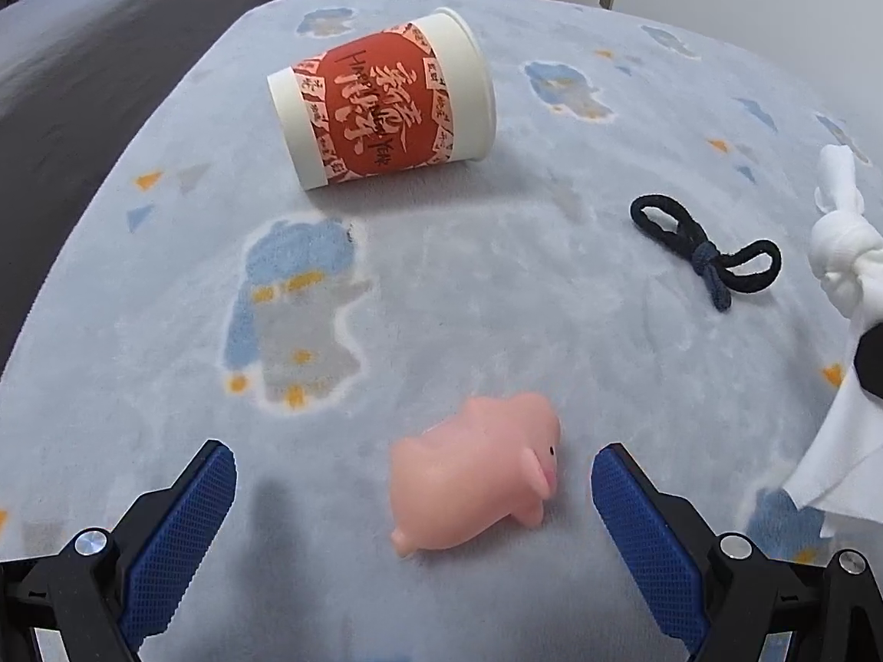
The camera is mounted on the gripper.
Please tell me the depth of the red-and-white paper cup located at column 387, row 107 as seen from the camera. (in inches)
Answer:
Around 6.4 inches
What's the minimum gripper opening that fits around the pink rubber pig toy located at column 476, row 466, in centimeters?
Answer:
Around 4.0 centimeters
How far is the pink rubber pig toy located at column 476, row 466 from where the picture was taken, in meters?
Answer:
Around 0.099 meters
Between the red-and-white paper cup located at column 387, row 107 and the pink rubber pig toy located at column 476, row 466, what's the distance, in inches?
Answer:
Around 5.1 inches
